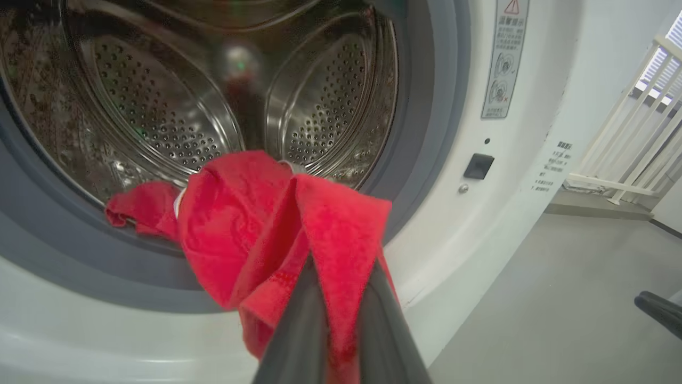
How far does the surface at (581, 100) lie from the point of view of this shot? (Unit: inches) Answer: 7.7 inches
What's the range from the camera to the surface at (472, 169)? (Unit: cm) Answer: 21.5 centimeters
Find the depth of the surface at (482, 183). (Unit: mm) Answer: 230 millimeters
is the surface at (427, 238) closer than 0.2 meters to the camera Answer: no
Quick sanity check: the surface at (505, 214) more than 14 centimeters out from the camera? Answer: yes
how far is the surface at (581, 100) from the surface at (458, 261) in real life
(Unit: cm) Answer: 17.6 centimeters
